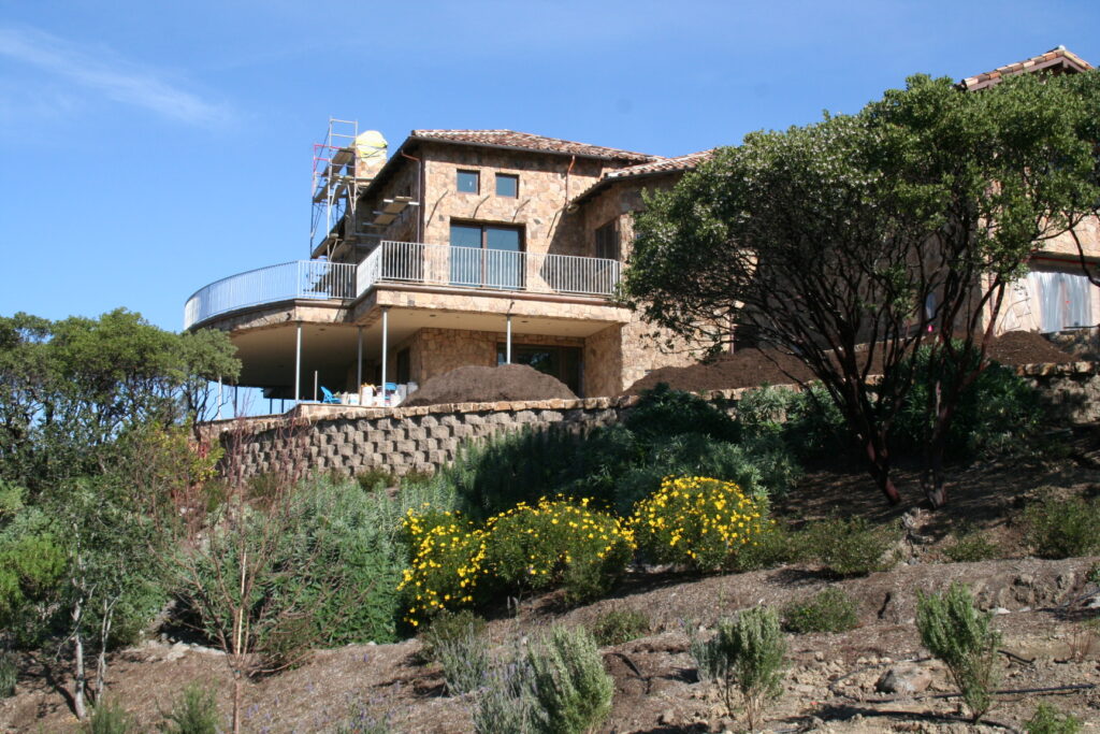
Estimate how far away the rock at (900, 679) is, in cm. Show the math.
Edges: (876, 683), (931, 681)
Real size ≈ 36.3 cm
Apparent size = sqrt((931 - 876)^2 + (683 - 681)^2) = 55 px
Focal length ≈ 1100 px
Distance = focal length * real size / apparent size = 1100 * 36.3 / 55 = 726.0 cm
